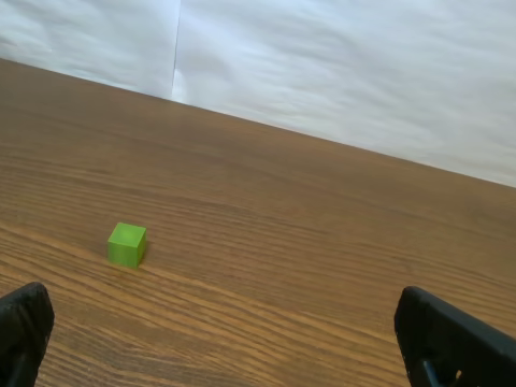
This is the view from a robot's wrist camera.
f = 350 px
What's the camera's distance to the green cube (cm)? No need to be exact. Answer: ~31 cm
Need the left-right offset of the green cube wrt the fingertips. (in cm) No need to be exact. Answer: 9 cm left
